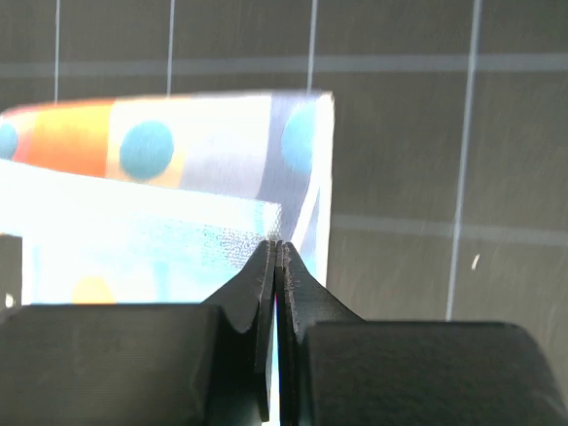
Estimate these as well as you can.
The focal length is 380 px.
Question: How much distance separates the camera from the spot at column 534, row 290, in inches?
Answer: 9.5

Question: what depth is the spot at column 454, row 26 at
Report lengths in inches.
Answer: 9.5

Question: What's the length of the vector from the spot at column 455, row 255 to the spot at column 183, row 119, in inches?
Answer: 8.3

Question: how far is it the spot at column 563, row 322 to the spot at column 534, row 290
Report lengths in inches.
Answer: 1.0

Question: Please report the distance between the lens and the spot at column 53, row 246. Report lengths in inches.
Answer: 9.8

